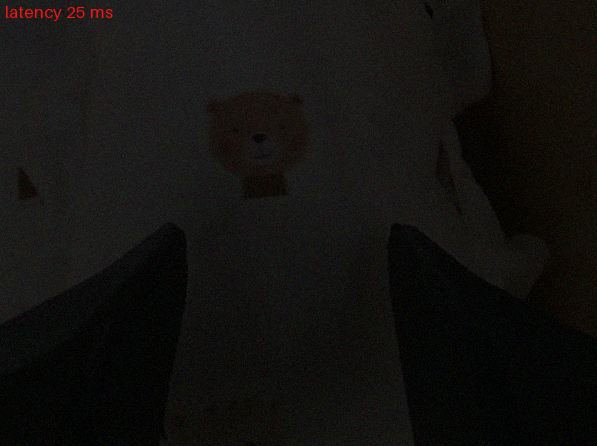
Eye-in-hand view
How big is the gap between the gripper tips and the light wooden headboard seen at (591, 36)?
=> 0.102 m
